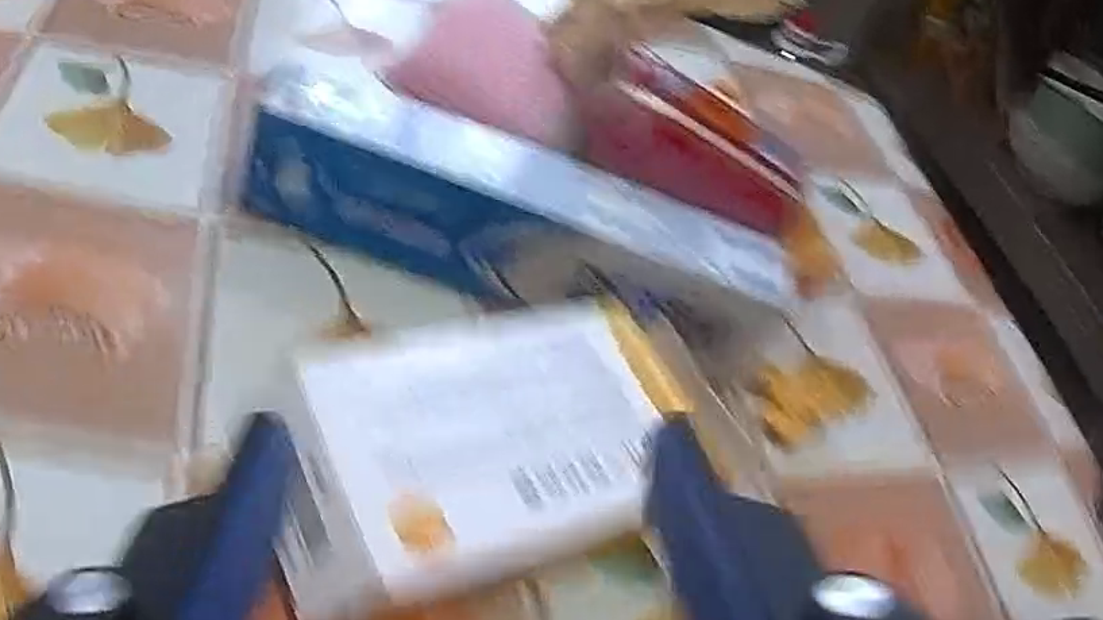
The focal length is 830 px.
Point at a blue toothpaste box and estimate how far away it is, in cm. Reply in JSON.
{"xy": [371, 170], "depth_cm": 27.2}
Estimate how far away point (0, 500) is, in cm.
18.1
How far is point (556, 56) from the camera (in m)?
0.360
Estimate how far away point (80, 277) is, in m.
0.242
